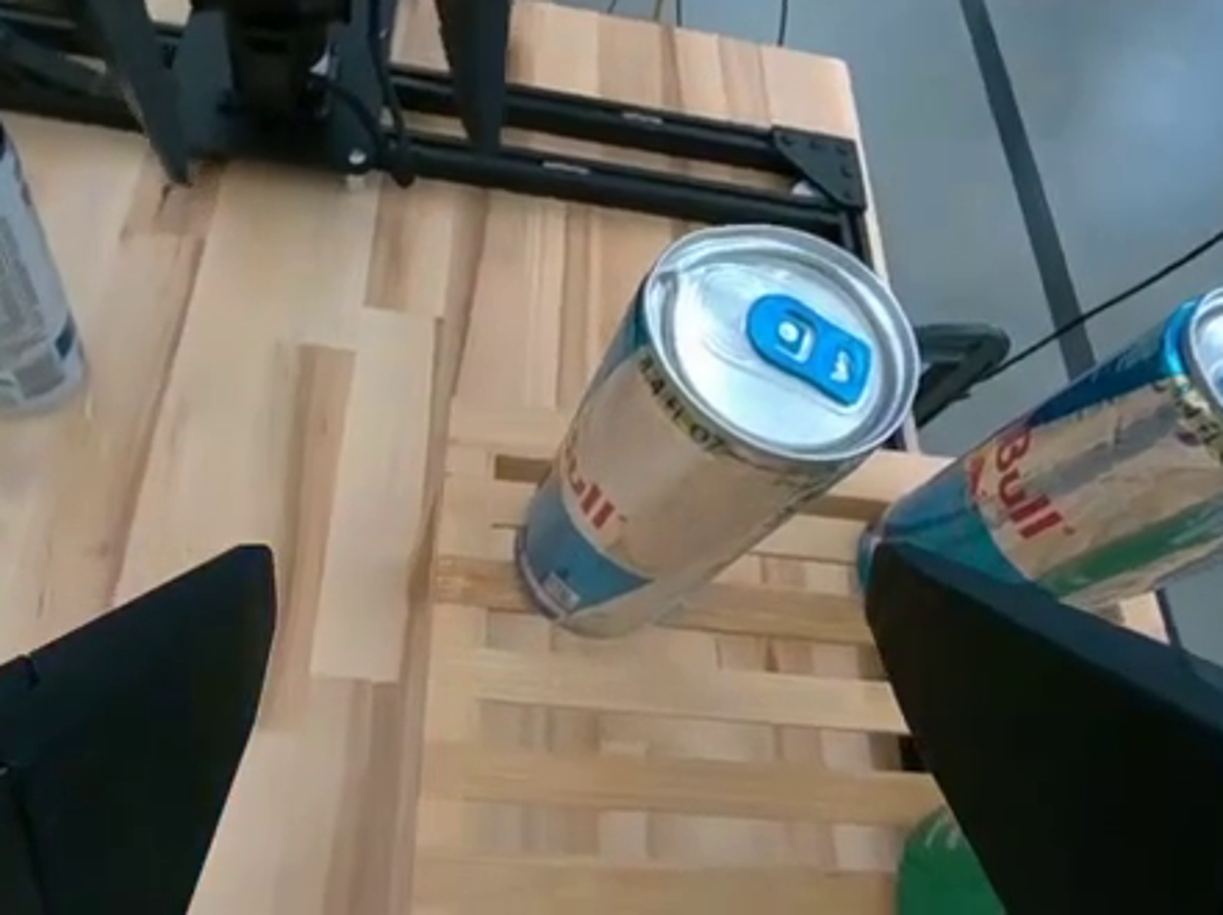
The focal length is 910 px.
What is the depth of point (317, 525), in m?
0.447
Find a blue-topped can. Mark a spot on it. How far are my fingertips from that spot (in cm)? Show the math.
Where the fingertips would meet: at (587, 576), depth ≈ 10.9 cm
Blue-topped can: at (1210, 445), depth ≈ 18.1 cm
Forward = object depth − fingertip depth = 18.1 − 10.9 = 7.2 cm
Right of the fingertips ≈ 13.3 cm
Down from the fingertips ≈ -1.4 cm
Total distance = √(forward² + right² + down²) = √(7.2² + 13.3² + (-1.4)²) = 15.2 cm
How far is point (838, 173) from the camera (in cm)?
59.0
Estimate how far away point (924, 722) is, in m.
0.096
